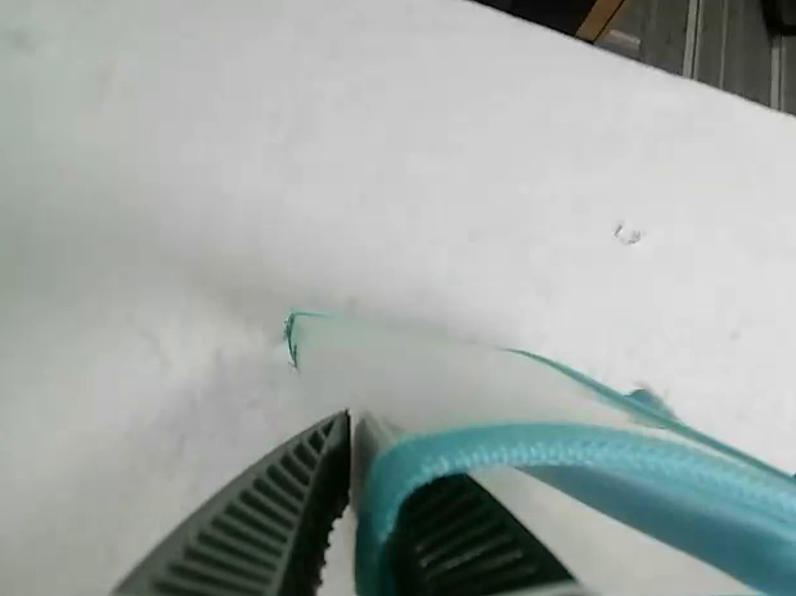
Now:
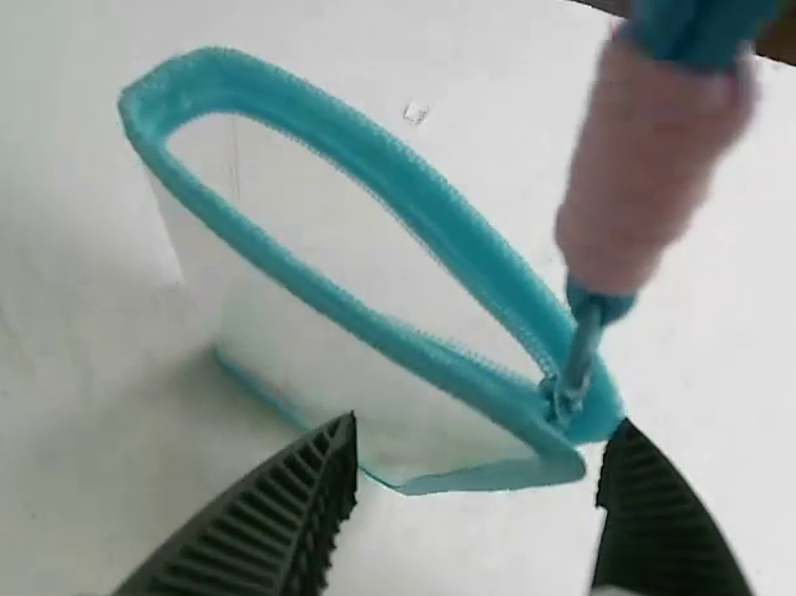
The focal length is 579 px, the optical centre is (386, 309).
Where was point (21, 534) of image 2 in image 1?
hidden
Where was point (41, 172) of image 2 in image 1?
[278, 261]
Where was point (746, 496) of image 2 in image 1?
out of view
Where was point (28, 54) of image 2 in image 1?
[286, 150]
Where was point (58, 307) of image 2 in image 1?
[268, 388]
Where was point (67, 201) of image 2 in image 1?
[294, 290]
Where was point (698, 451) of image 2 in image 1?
out of view
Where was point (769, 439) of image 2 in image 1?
out of view
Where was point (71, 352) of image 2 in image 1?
[271, 432]
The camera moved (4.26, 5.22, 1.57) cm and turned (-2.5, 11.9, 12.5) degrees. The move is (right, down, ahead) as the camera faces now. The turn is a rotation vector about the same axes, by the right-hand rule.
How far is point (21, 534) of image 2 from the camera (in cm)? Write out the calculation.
Same point in image 1: hidden, so can't triangulate
Depth by eye ≈ 26.0 cm
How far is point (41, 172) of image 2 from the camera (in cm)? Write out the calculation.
Same point in image 1: (278, 261)
Lens distortion: small
Without the rotation = (278, 261) rotated by (2.5, -11.9, -12.5) degrees = (135, 272)
Disparity in y = 272 - 172 = 100 px
Pixels from centre = 272 - 309 = -37 px
Depth = (focal length × move down - pixels from centre × move ahead) / disparity = (579 × 5.22 - (-37) × 1.57) / 100 = (3022.38 - (-58.09)) / 100 = 3080.47 / 100 = 30.8 cm
